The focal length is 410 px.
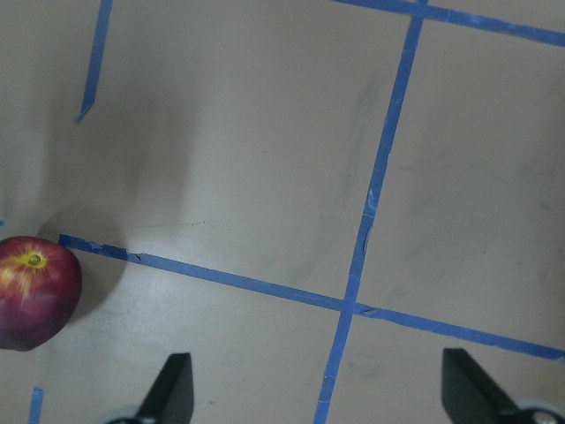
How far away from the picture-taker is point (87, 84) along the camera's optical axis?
0.333 meters

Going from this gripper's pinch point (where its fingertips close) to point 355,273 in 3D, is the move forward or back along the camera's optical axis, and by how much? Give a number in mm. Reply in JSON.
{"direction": "forward", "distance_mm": 170}

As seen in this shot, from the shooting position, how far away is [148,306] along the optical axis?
1.133 ft

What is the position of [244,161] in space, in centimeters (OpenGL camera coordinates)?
(-3.2, 4.1, -32.9)

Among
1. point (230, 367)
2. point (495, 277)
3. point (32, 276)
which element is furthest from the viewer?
point (230, 367)

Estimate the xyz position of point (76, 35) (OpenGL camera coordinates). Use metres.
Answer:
(-0.168, 0.142, -0.330)

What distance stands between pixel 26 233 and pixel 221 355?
0.196m

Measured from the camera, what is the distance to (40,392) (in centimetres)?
36.0

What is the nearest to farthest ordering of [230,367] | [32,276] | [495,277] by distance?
1. [32,276]
2. [495,277]
3. [230,367]

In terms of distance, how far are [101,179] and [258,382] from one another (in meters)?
0.213

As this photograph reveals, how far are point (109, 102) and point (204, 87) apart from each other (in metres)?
0.080

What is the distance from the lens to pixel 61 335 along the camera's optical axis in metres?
0.354

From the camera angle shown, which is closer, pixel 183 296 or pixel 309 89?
pixel 309 89

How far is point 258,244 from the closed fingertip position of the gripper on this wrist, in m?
0.180

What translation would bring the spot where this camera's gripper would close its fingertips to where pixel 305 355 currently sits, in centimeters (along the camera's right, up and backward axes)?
(0.5, -6.1, -17.9)

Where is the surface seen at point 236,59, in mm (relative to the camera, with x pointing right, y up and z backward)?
(-38, 120, -323)

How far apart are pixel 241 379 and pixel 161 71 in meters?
0.260

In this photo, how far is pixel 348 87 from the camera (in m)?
0.318

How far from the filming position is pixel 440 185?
0.320 m

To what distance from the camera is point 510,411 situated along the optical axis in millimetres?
109

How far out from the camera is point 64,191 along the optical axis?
0.342 metres

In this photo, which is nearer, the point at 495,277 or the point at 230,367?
the point at 495,277

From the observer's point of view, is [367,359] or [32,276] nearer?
[32,276]

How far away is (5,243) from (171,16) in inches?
8.35

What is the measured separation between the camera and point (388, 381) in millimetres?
336

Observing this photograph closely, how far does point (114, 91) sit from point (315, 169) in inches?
6.86

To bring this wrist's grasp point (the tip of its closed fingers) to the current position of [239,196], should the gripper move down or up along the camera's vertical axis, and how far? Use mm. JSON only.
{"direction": "up", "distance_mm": 70}
